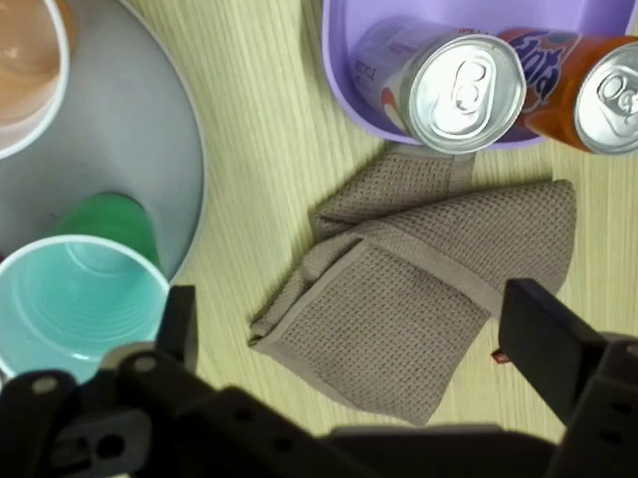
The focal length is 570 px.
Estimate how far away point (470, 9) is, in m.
0.35
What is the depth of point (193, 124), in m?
0.36
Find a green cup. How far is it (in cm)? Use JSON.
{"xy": [78, 290], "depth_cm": 34.3}
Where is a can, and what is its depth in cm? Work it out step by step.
Pixel: (436, 71)
Edge pixels: (418, 140), (455, 28)
Size in the image = √((455 - 418)² + (140 - 28)²) = 118 px
Real size ≈ 5.4 cm
Depth = focal length × real size / size in the image = 570 × 5.4 / 118 = 26.1 cm
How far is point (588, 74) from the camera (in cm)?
27.3
